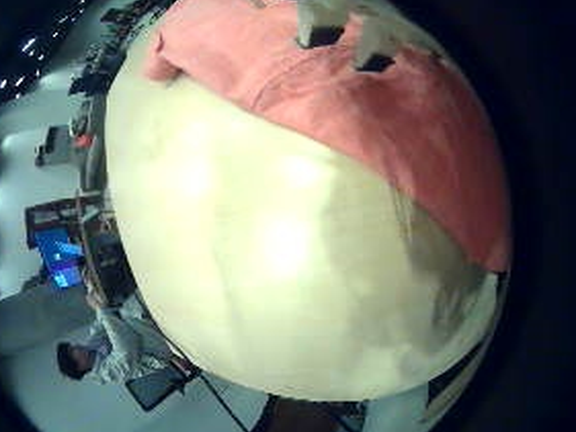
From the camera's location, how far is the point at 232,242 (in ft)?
0.347

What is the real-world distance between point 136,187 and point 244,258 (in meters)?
0.189

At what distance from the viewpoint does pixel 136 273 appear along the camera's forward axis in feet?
0.588

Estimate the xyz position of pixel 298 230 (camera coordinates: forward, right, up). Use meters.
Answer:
(0.093, 0.006, -0.008)

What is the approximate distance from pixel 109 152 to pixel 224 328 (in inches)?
16.34

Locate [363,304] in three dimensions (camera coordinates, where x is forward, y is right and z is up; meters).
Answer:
(0.086, 0.051, -0.052)

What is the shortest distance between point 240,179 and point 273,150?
0.093 ft

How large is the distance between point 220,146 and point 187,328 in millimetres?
232

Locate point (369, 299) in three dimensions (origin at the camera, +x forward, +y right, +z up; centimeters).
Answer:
(8.5, 5.4, -4.9)

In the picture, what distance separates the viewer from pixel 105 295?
350 mm

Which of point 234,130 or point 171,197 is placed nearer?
point 234,130

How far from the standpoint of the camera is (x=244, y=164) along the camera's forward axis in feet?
0.315

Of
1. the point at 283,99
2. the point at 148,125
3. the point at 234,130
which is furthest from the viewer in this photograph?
the point at 148,125

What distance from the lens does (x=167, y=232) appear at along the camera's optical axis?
12.8 centimetres

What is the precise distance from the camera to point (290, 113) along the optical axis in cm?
7.5

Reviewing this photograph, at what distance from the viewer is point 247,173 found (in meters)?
0.096

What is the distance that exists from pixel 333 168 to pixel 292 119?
1.31 inches

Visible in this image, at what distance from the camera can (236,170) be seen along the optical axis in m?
0.098

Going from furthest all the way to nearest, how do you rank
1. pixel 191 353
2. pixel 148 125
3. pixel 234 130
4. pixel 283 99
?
1. pixel 191 353
2. pixel 148 125
3. pixel 234 130
4. pixel 283 99

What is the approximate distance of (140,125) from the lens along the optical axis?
0.408ft

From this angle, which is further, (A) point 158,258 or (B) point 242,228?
(A) point 158,258

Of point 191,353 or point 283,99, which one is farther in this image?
point 191,353

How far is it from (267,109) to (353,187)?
61mm
